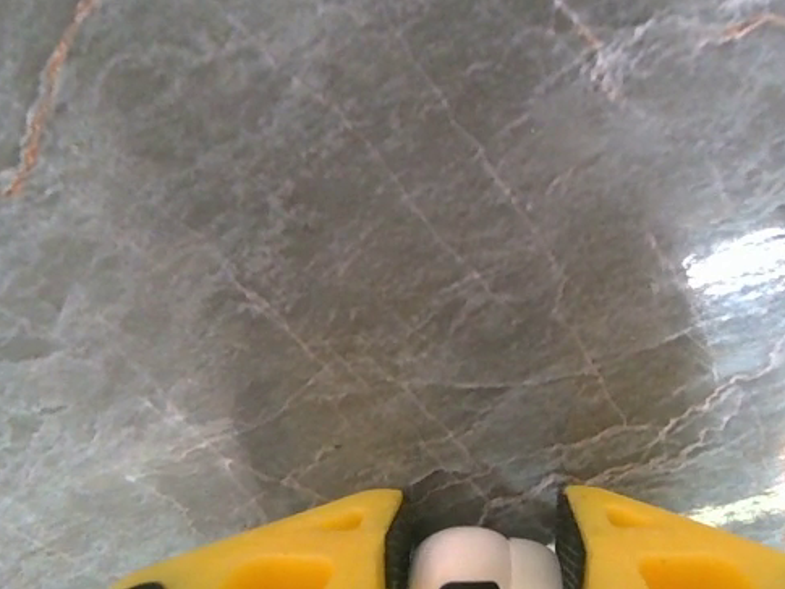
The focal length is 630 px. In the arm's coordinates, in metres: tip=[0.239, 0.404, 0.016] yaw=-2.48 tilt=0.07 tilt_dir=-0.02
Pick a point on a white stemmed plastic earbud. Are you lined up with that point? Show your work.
White stemmed plastic earbud: at (483, 588)
Spot straight below the gripper: (486, 514)
Error right in the picture ≈ 0.000 m
Error up in the picture ≈ -0.008 m
Picture right, in the arm's axes = (cos(yaw), sin(yaw)) = (cos(-2.48), sin(-2.48)) = (-0.789, -0.614)
Picture up, in the arm's axes = (-sin(yaw), cos(yaw)) = (0.614, -0.789)
Move = error right × picture right + error up × picture up = 0.000 × (-0.789, -0.614) + (-0.008) × (0.614, -0.789) = (-0.005, 0.006) m
Goal = tip + move = (0.239, 0.404) + (-0.005, 0.006) = (0.234, 0.410) m
Distance to move = √((-0.005)² + 0.006²) = 0.008 m
Lined up (within 0.02 m)? 0.008 < 0.02, so yes
